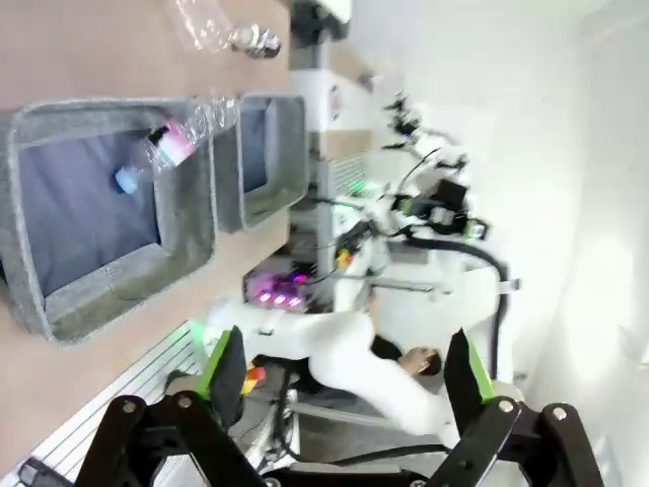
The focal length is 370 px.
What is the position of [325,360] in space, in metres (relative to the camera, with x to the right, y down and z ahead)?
(-0.007, 0.227, 0.726)

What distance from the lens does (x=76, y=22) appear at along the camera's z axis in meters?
0.281

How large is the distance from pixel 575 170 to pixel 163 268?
3.349 meters

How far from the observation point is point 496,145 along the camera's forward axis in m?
2.915

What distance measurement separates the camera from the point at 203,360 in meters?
0.854

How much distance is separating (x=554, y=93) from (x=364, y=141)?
1780 mm

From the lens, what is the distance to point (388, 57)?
2997mm

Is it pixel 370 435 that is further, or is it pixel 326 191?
pixel 370 435

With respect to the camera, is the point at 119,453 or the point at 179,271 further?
the point at 179,271

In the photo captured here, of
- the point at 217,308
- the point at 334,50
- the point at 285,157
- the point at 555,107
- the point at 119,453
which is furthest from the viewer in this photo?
the point at 555,107

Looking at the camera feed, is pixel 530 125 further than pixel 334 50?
Yes

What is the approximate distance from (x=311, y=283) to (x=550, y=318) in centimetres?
251.0

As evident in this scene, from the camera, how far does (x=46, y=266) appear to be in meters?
0.305

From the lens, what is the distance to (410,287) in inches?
117.17

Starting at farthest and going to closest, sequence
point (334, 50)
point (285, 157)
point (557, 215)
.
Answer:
point (557, 215) → point (334, 50) → point (285, 157)

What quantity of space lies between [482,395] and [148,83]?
50.6 centimetres

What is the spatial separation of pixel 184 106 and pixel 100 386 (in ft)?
1.201

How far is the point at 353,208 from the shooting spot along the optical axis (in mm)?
1924

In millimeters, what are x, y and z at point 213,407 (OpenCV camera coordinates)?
(-34, 48, 100)

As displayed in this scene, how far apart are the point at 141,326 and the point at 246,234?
329 millimetres

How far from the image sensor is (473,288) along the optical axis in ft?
10.746

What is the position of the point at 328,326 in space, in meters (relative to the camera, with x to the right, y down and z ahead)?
(0.000, 0.177, 0.830)

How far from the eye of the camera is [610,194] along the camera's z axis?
2.134m
